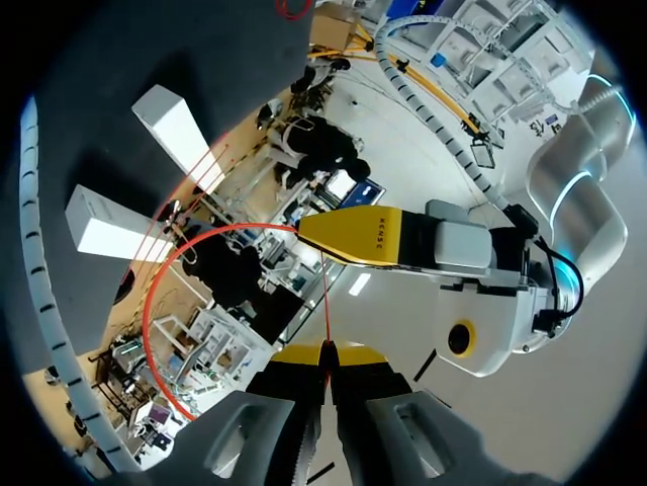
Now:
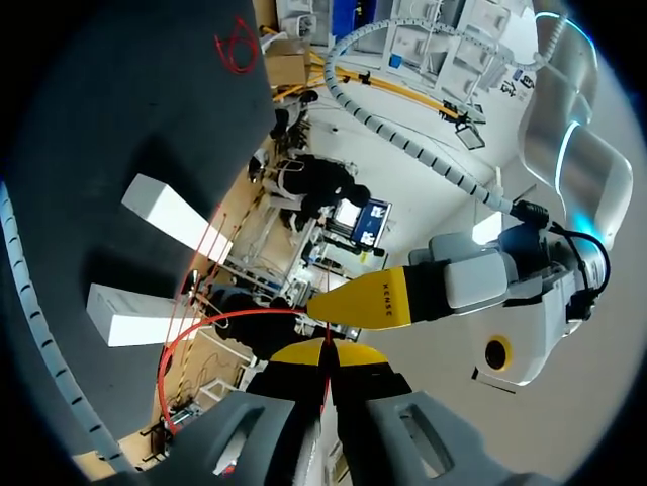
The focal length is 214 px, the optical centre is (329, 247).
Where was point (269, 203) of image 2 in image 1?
[268, 153]
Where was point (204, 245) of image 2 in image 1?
[198, 170]
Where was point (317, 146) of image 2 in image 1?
[332, 113]
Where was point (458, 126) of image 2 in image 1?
[475, 140]
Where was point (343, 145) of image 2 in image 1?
[356, 120]
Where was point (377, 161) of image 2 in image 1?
[385, 146]
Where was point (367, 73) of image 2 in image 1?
[406, 61]
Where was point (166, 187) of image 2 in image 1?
[181, 101]
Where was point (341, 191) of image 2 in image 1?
[341, 162]
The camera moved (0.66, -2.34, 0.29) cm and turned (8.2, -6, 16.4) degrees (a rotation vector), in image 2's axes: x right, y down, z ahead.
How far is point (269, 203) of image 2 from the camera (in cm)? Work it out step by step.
Match in image 1: (268, 153)
Lens distortion: too large to triangulate
Depth ≈ 224.6 cm
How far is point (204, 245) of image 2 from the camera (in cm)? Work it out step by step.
Match in image 1: (198, 170)
Lens distortion: too large to triangulate
Depth ≈ 38.9 cm
